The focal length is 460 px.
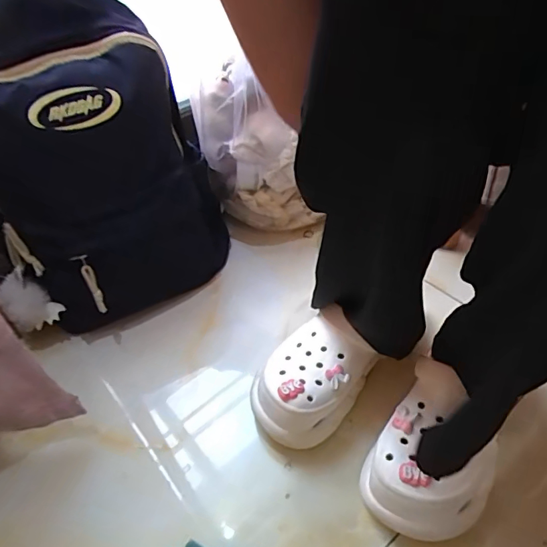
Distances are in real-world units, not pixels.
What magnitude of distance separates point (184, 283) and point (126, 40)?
29.3 cm

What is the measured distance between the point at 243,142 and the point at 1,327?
0.372 metres

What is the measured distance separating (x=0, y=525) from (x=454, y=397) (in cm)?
47.2

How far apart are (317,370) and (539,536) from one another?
24.9 centimetres

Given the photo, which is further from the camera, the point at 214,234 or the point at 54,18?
the point at 214,234

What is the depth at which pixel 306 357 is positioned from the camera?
1.614 ft

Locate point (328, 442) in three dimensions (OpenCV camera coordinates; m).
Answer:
(0.060, 0.185, 0.488)

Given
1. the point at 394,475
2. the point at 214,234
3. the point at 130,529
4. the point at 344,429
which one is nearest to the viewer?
the point at 394,475

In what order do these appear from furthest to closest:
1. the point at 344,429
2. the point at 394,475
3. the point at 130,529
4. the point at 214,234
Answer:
the point at 214,234 → the point at 344,429 → the point at 130,529 → the point at 394,475

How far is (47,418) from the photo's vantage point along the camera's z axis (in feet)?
1.572

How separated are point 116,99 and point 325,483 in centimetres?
46.9

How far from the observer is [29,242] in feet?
1.750

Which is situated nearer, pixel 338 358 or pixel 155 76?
pixel 338 358

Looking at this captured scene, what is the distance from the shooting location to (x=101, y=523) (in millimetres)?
449

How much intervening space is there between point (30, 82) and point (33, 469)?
1.368 feet

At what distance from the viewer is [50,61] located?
1.664ft

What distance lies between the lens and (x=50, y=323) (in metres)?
0.586

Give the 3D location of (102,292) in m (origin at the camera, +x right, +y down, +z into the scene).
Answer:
(-0.208, 0.024, 0.551)

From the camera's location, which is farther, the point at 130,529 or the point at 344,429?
the point at 344,429

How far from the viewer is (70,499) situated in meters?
0.465

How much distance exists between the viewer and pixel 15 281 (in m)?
0.579

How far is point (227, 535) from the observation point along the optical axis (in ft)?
1.406

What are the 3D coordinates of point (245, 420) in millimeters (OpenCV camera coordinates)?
(-33, 171, 518)
